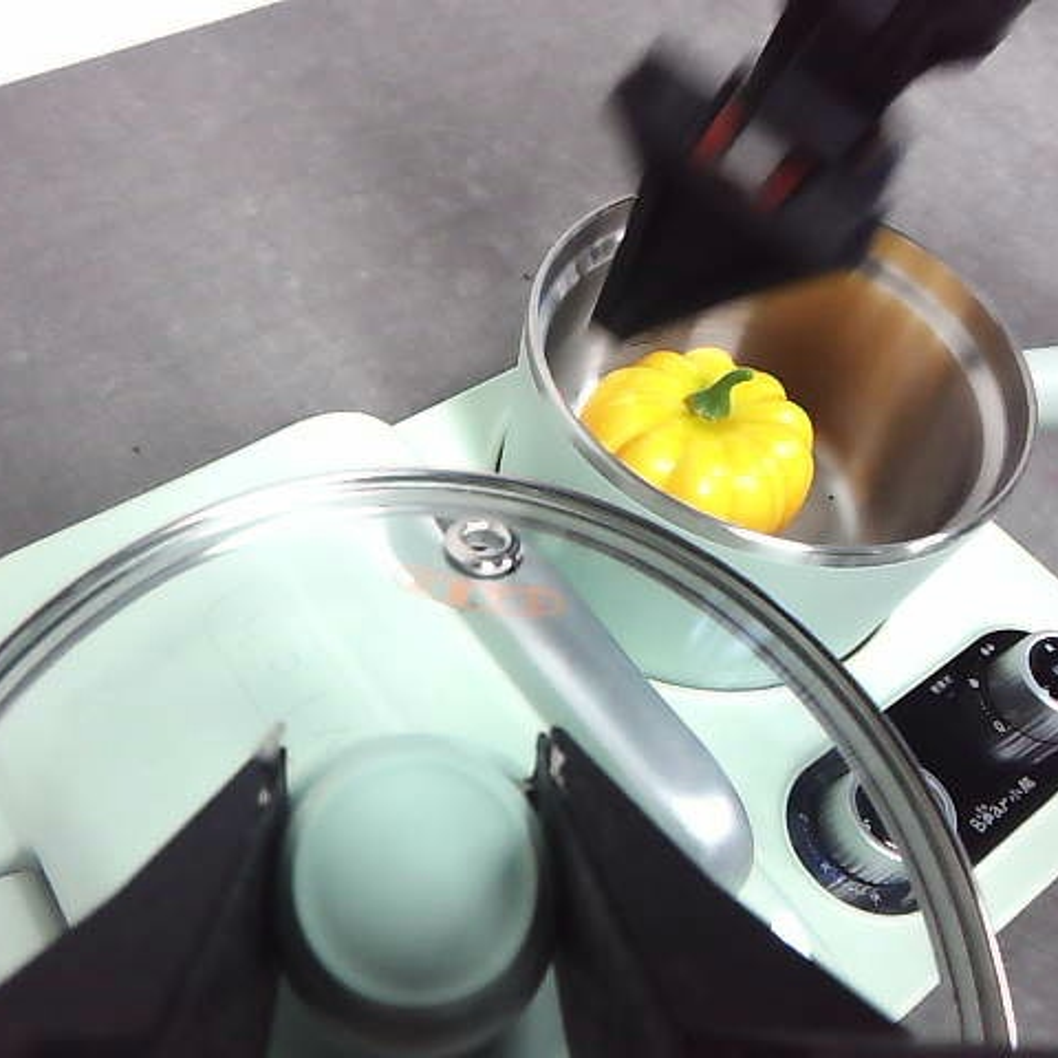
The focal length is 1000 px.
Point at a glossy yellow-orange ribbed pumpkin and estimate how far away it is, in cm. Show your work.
Pixel: (704, 437)
Edge pixels: (614, 373), (810, 487)
Size in the image = √((810 − 614)² + (487 − 373)²) = 227 px
Actual size ≈ 7.7 cm
Distance from the camera = focal length × actual size ÷ size in the image = 1000 × 7.7 ÷ 227 = 33.9 cm
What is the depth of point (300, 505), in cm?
19.1
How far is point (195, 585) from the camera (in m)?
0.312
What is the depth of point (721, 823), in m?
0.245
